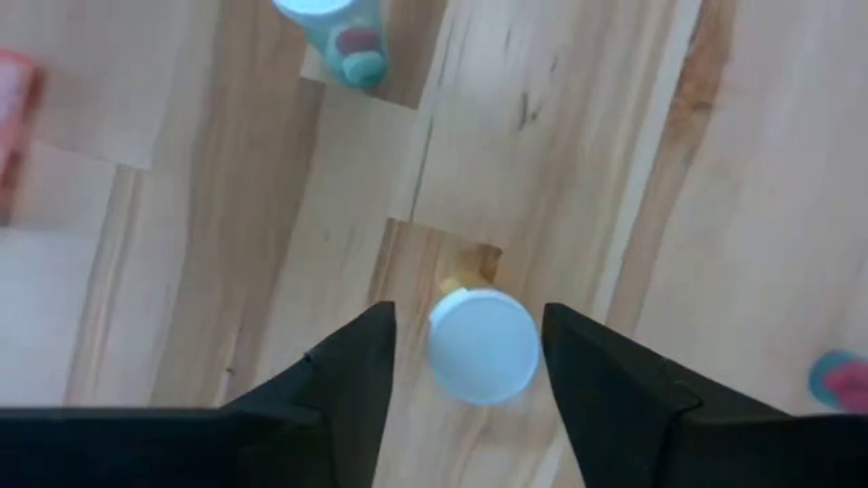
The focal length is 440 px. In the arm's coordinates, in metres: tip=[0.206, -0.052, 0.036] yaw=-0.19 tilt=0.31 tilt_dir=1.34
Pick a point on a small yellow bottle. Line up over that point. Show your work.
Small yellow bottle: at (482, 344)
Where the gripper would land: (477, 324)
Offset right in the picture ≈ 0.001 m
Offset up in the picture ≈ -0.003 m
Picture right, in the arm's axes = (cos(yaw), sin(yaw)) = (cos(-0.19), sin(-0.19)) = (0.982, -0.189)
Picture up, in the arm's axes = (-sin(yaw), cos(yaw)) = (0.189, 0.982)
Move = offset right × picture right + offset up × picture up = 0.001 × (0.982, -0.189) + (-0.003) × (0.189, 0.982) = (0.000, -0.003) m
Target = tip + move = (0.206, -0.052) + (0.000, -0.003) = (0.206, -0.055) m
Length of the move = √(0.000² + (-0.003)²) = 0.003 m
Lined up already (within 0.02 m)? 0.003 < 0.02, so yes
